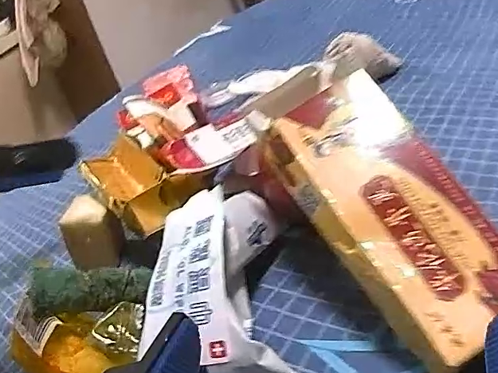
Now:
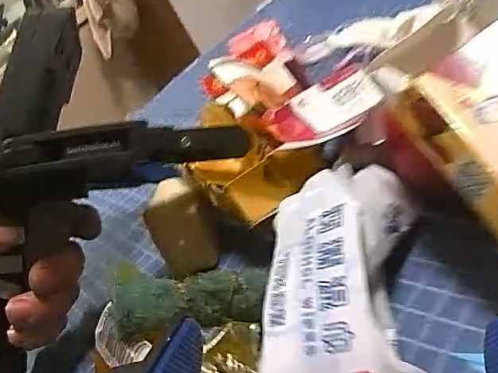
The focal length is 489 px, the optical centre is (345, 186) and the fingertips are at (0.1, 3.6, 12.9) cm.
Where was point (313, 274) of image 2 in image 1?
[186, 267]
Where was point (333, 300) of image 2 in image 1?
[199, 286]
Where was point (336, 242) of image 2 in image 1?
[205, 243]
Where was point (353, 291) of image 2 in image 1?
[214, 278]
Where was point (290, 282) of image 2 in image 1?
[168, 273]
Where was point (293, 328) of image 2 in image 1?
[168, 307]
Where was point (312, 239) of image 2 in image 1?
[188, 241]
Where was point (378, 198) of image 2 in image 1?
[246, 216]
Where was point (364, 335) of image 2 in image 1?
[220, 312]
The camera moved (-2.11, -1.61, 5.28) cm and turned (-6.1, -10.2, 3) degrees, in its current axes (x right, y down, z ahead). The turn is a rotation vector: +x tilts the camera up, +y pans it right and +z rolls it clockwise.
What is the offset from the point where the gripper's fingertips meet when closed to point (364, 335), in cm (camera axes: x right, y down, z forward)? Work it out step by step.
Match in image 1: (220, 312)
Lens distortion: small
With the camera's turn undone = (220, 312) rotated by (6.1, 10.2, -3) degrees = (316, 259)
Parallax in y = 259 - 335 = -76 px
Pixels from centre = 259 - 186 = 73 px
Depth = (focal length * move down - pixels from centre * move ahead) / parallax = (489 * (-1.61) - 73 * 5.28) / (-76) = (-787.29 - 385.44) / (-76) = -1172.73 / (-76) = 15.4 cm
Right of the camera = (x - centre x) * depth / focal length = (364 - 345) * 15.4 / 489 = 0.6 cm
Down from the camera = (y - centre y) * depth / focal length = (335 - 186) * 15.4 / 489 = 4.7 cm
From the fingertips = (right, down, depth) - fingertips = (0.6, 4.7, 15.4) - (0.1, 3.6, 12.9) = (0.5, 1.1, 2.5) cm
If I closed now, would that point be between the fingertips? no
